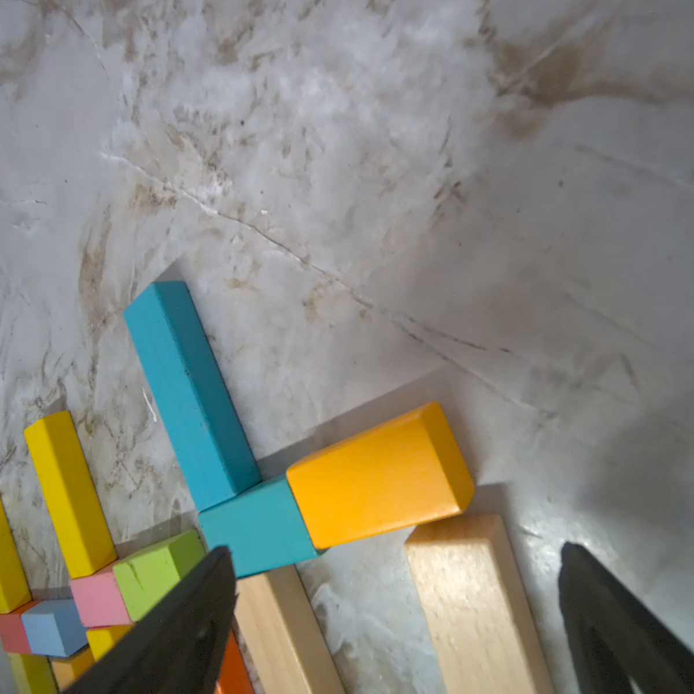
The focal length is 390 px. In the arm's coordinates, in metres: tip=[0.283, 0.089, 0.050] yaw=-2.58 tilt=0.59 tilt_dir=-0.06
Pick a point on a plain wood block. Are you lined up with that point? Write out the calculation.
Plain wood block: pixel (459, 550)
Going straight down, the gripper lands at: (437, 521)
Gap right in the image ≈ 0.006 m
Gap up in the image ≈ -0.007 m
Image right, in the arm's axes = (cos(yaw), sin(yaw)) = (cos(-2.58), sin(-2.58)) = (-0.846, -0.533)
Image up, in the arm's axes = (-sin(yaw), cos(yaw)) = (0.533, -0.846)
Move = gap right * image right + gap up * image up = 0.006 * (-0.846, -0.533) + (-0.007) * (0.533, -0.846) = (-0.009, 0.003) m
Goal = tip + move = (0.283, 0.089) + (-0.009, 0.003) = (0.274, 0.092) m
Length of the move = sqrt((-0.009)^2 + 0.003^2) = 0.009 m
Lined up (within 0.02 m)? 0.009 < 0.02, so yes
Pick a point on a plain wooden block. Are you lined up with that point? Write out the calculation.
Plain wooden block: pixel (274, 613)
Going straight down, the gripper lands at: (437, 521)
Gap right in the image ≈ -0.069 m
Gap up in the image ≈ -0.057 m
Image right, in the arm's axes = (cos(yaw), sin(yaw)) = (cos(-2.58), sin(-2.58)) = (-0.846, -0.533)
Image up, in the arm's axes = (-sin(yaw), cos(yaw)) = (0.533, -0.846)
Move = gap right * image right + gap up * image up = -0.069 * (-0.846, -0.533) + (-0.057) * (0.533, -0.846) = (0.028, 0.085) m
Goal = tip + move = (0.283, 0.089) + (0.028, 0.085) = (0.311, 0.174) m
Length of the move = sqrt(0.028^2 + 0.085^2) = 0.089 m
Lined up (within 0.02 m)? 0.089 >= 0.02, so no
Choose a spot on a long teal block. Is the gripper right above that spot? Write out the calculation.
Long teal block: pixel (216, 461)
Going straight down, the gripper lands at: (437, 521)
Gap right in the image ≈ -0.096 m
Gap up in the image ≈ -0.002 m
Image right, in the arm's axes = (cos(yaw), sin(yaw)) = (cos(-2.58), sin(-2.58)) = (-0.846, -0.533)
Image up, in the arm's axes = (-sin(yaw), cos(yaw)) = (0.533, -0.846)
Move = gap right * image right + gap up * image up = -0.096 * (-0.846, -0.533) + (-0.002) * (0.533, -0.846) = (0.080, 0.053) m
Goal = tip + move = (0.283, 0.089) + (0.080, 0.053) = (0.363, 0.142) m
Length of the move = sqrt(0.080^2 + 0.053^2) = 0.096 m
Lined up (within 0.02 m)? 0.096 >= 0.02, so no
